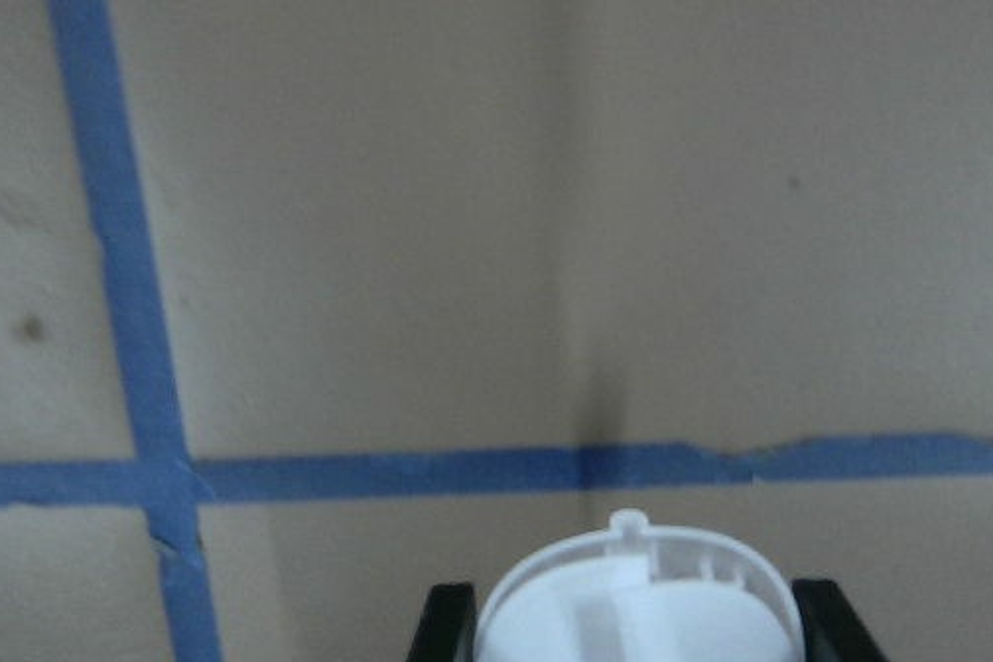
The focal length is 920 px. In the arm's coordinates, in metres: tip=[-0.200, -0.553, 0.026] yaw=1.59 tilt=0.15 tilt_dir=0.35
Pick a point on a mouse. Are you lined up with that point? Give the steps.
Mouse: pixel (629, 657)
Spot straight below the gripper: (630, 629)
Offset right in the picture ≈ -0.003 m
Offset up in the picture ≈ 0.010 m, ignoring height (the point only appears below the landing spot because of the viewpoint)
Picture right, in the arm's axes = (cos(yaw), sin(yaw)) = (cos(1.59), sin(1.59)) = (-0.019, 1.000)
Picture up, in the arm's axes = (-sin(yaw), cos(yaw)) = (-1.000, -0.019)
Move = offset right × picture right + offset up × picture up = -0.003 × (-0.019, 1.000) + 0.010 × (-1.000, -0.019) = (-0.010, -0.003) m
Target = tip + move = (-0.200, -0.553) + (-0.010, -0.003) = (-0.210, -0.556) m
Length of the move = √((-0.010)² + (-0.003)²) = 0.010 m
Lined up (within 0.02 m)? 0.010 < 0.02, so yes
